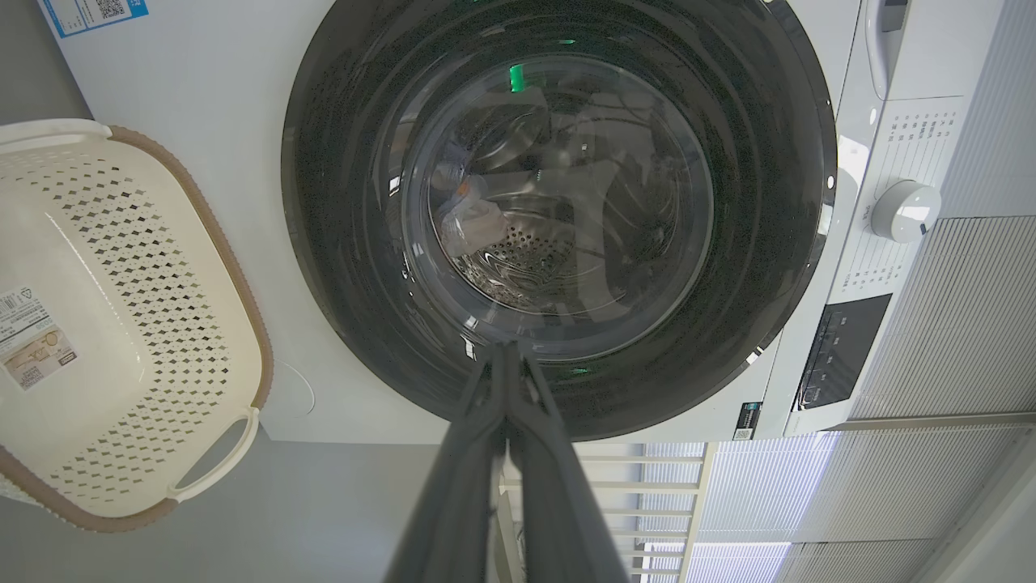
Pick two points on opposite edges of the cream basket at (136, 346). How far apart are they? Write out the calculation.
True size ≈ 29.4 cm
Edges: (136, 132), (136, 527)
Apparent size = 527 − 132 = 395 px
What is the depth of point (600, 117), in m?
0.326
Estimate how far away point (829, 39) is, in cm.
25.9
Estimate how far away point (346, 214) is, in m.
0.326
